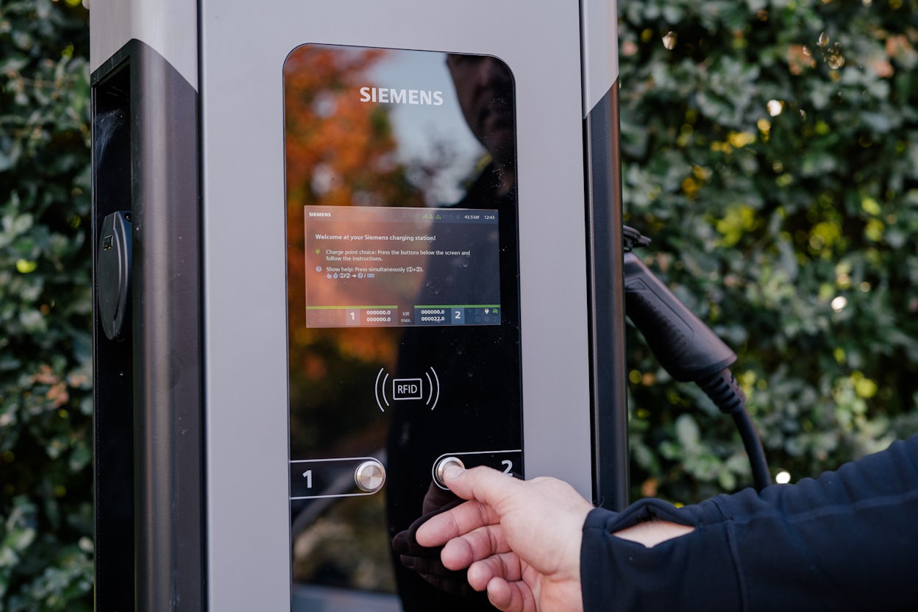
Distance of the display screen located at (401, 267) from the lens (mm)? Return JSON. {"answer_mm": 993}
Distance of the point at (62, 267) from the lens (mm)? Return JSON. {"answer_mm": 1416}
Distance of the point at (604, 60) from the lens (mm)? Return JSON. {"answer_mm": 1054}
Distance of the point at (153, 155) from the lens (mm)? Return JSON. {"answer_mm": 948}
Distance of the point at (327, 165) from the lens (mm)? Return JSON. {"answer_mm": 978}
